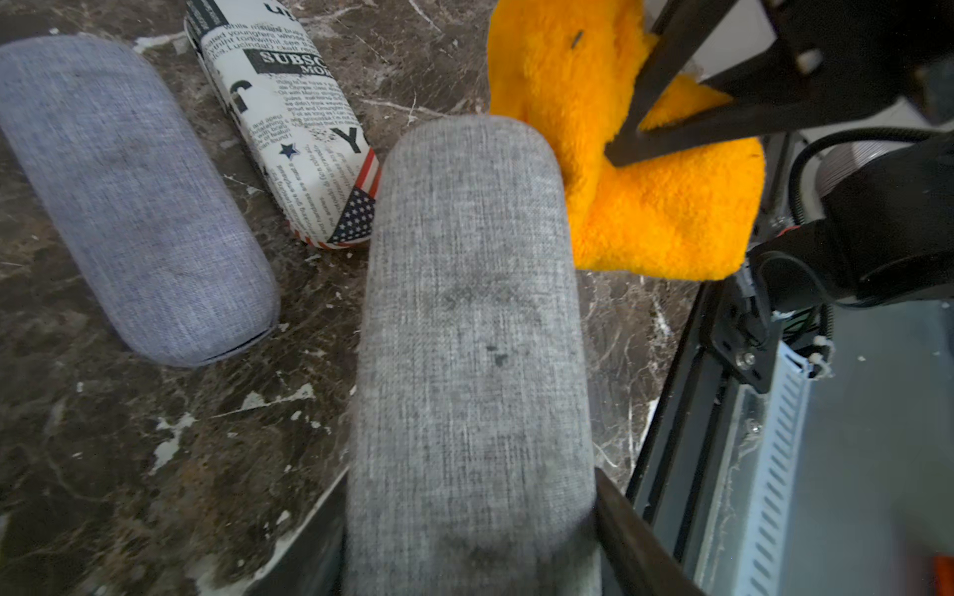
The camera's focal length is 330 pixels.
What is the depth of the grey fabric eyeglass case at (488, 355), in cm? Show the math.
Real size ≈ 5.6 cm
Edges: (358, 355), (584, 355)
Size in the image = 584 − 358 = 226 px
Depth = focal length × real size ÷ size in the image = 330 × 5.6 ÷ 226 = 8.2 cm
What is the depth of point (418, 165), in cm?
9.9
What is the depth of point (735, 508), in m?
0.240
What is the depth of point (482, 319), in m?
0.082
